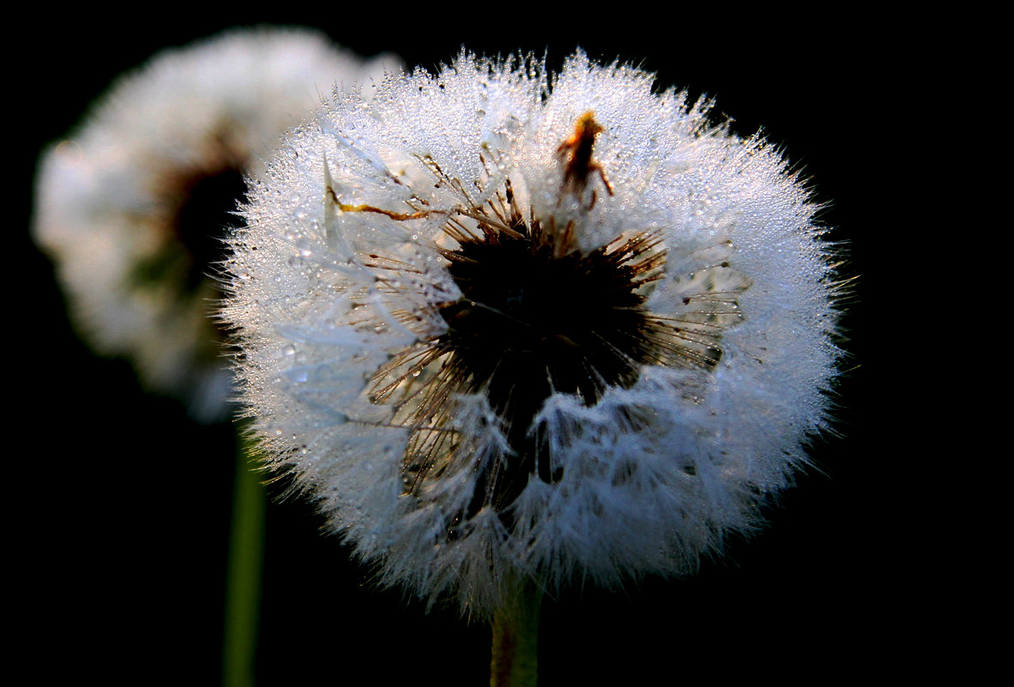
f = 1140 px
Estimate the camera's range to the blurred dandelion seed head at column 177, row 193. I need it in cm.
roughly 9.5 cm
More than 20 cm between the camera and the spot at column 175, row 252? Answer yes or no.
no
In this picture, how far from the camera is the spot at column 185, row 280, in cm?
roughly 9.4 cm
